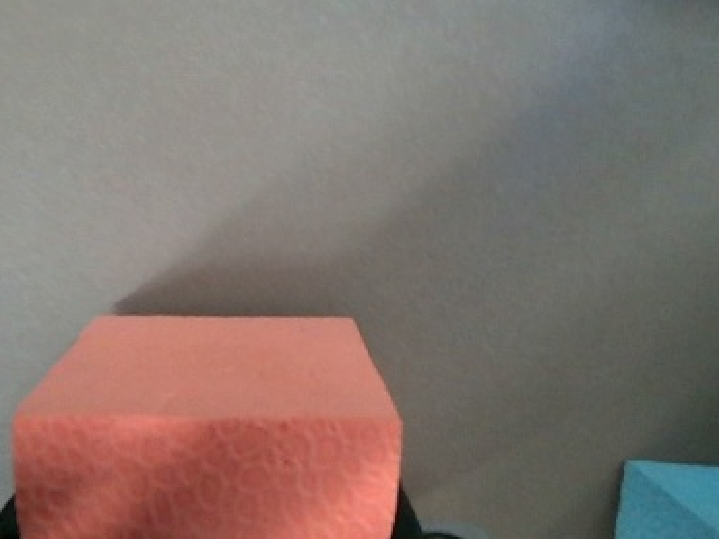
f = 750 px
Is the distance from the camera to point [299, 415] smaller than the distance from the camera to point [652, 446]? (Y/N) Y
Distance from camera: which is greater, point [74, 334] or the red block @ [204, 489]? point [74, 334]
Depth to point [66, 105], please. 16.5 cm
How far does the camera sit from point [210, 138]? 17.1 cm
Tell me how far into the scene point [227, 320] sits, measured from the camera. 16.7 cm
